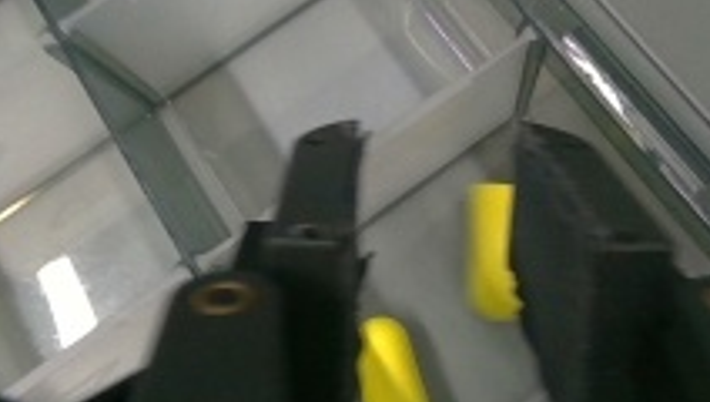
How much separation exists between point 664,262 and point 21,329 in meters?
0.132

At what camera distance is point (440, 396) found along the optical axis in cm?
14.1

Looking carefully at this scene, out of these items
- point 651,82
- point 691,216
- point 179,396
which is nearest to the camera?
point 179,396

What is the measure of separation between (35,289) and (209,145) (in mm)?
47

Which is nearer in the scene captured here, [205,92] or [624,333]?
[624,333]

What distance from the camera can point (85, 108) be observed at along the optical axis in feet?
0.474

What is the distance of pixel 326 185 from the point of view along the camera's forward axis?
3.35 inches

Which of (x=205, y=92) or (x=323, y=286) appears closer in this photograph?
(x=323, y=286)

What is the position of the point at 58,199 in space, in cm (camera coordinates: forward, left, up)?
(15.9, 6.4, 0.1)

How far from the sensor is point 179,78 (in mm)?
155

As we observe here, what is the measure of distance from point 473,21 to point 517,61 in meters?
0.040

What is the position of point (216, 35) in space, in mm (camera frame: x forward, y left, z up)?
(149, 29, 35)

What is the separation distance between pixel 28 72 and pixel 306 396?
0.265 ft

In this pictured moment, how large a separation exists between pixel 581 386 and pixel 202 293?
3.9cm

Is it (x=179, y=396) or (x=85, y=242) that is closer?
(x=179, y=396)

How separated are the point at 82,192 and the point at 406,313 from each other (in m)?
0.074

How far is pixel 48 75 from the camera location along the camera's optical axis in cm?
12.8

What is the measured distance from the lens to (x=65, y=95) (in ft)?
0.448

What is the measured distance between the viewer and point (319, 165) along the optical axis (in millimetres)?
89

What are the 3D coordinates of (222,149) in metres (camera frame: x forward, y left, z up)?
(0.156, 0.028, 0.011)

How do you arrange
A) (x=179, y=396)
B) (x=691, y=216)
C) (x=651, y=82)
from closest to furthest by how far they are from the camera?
(x=179, y=396) < (x=691, y=216) < (x=651, y=82)

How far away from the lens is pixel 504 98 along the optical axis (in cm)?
13.1

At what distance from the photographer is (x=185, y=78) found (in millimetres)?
157
